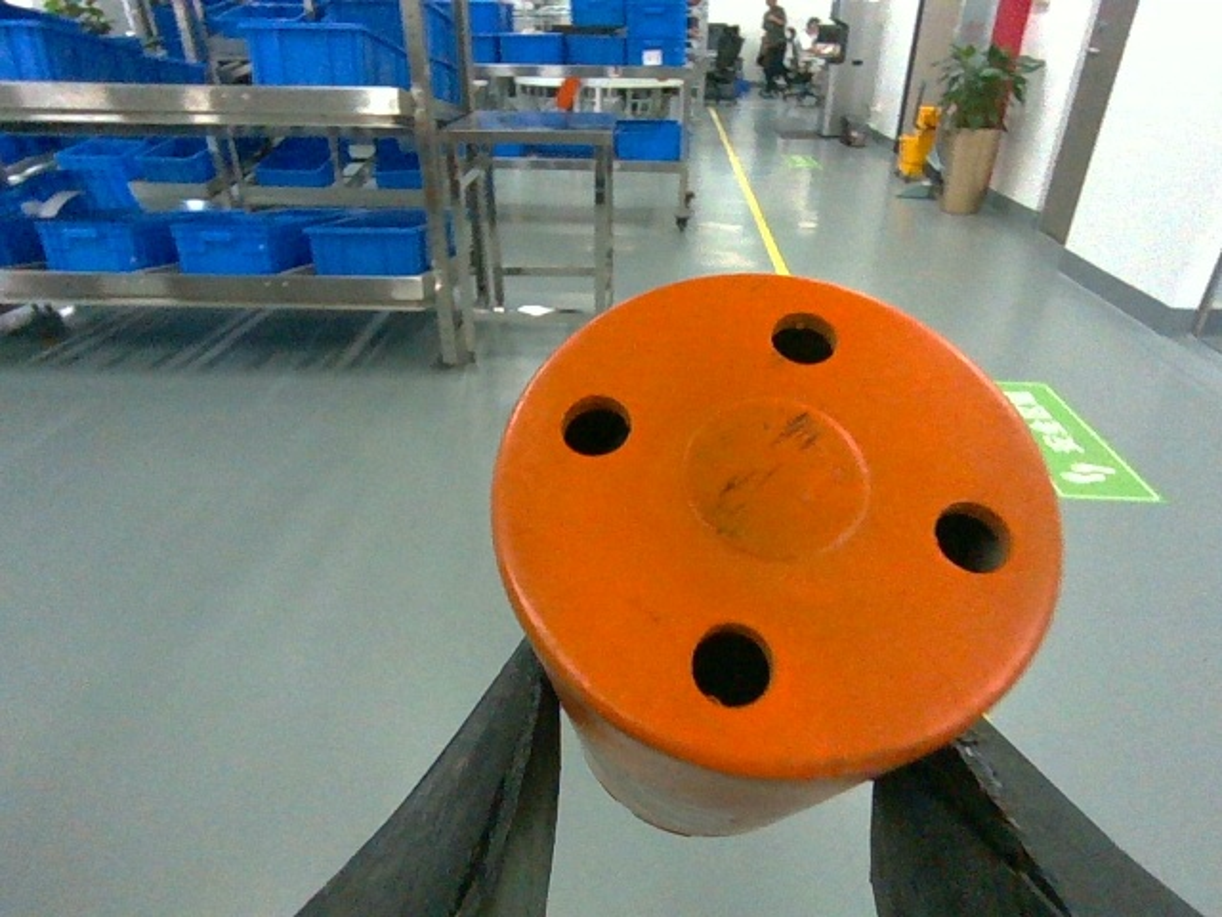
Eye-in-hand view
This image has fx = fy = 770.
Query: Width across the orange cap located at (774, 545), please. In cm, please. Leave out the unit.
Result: 4.7
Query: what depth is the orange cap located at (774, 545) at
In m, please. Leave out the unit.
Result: 0.062
